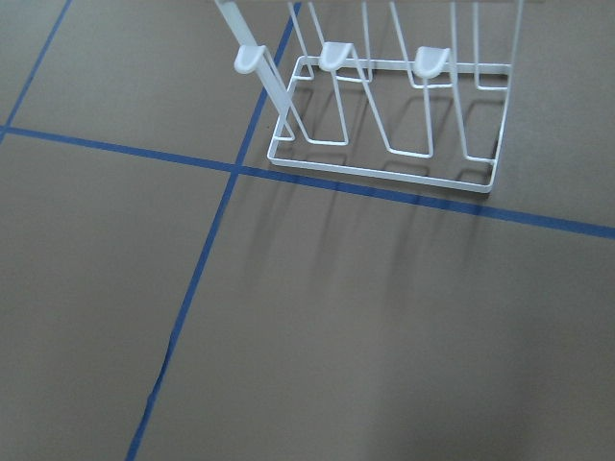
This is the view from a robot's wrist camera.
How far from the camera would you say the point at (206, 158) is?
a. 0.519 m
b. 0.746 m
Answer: a. 0.519 m
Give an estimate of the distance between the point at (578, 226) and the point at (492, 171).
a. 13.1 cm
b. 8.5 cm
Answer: b. 8.5 cm
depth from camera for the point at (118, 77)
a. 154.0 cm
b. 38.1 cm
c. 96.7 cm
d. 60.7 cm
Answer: d. 60.7 cm
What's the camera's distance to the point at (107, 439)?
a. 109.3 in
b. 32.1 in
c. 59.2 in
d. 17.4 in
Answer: d. 17.4 in
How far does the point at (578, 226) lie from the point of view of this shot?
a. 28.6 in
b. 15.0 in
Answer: b. 15.0 in
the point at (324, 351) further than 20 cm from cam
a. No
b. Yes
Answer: b. Yes
